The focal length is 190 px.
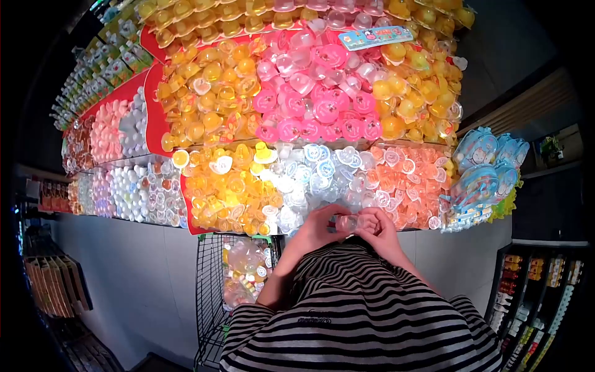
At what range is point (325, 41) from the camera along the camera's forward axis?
1.177 feet

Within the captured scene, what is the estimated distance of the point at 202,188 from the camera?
21.24 inches

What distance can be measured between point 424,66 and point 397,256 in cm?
49.0

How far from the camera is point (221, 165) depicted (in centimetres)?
50.1

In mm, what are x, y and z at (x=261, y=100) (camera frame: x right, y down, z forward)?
(-103, -223, 409)

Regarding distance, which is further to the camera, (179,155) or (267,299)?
(179,155)

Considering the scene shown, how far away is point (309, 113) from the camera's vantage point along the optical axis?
42.5 cm

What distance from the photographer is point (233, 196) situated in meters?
0.533

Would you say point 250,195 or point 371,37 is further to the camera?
point 250,195

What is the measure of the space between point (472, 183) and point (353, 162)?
0.398 m

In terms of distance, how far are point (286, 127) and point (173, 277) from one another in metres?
2.022

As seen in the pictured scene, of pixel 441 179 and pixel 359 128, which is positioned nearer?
pixel 359 128

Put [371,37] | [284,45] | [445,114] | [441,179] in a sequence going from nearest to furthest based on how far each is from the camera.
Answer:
[371,37], [284,45], [445,114], [441,179]

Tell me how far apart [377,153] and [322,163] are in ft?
0.580

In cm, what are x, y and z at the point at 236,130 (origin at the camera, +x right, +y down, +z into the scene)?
(-16.0, -15.2, 41.4)

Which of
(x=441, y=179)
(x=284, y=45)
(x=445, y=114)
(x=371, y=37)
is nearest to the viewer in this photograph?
(x=371, y=37)

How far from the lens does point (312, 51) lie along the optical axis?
1.193ft

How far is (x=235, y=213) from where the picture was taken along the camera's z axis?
22.04 inches

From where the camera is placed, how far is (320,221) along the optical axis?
1.341ft

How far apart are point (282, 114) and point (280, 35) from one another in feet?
0.657

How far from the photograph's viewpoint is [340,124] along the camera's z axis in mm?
425

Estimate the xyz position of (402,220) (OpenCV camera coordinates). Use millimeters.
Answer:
(333, 90, 585)

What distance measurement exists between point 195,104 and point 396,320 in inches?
24.17
